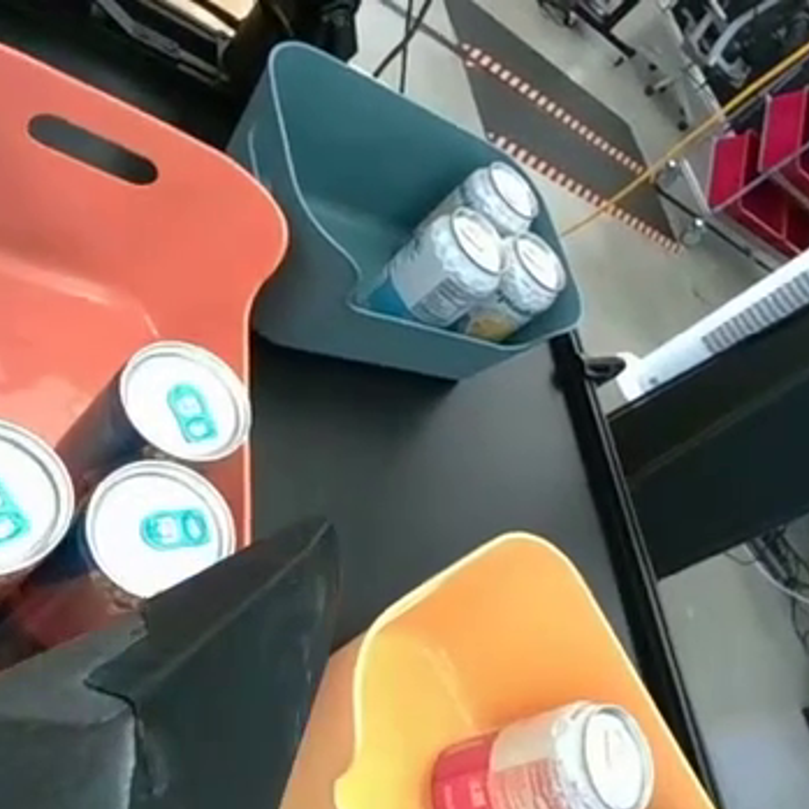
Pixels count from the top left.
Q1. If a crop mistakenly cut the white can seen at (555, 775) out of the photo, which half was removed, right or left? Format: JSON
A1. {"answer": "right"}

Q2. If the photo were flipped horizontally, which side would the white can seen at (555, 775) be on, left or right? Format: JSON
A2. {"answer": "left"}

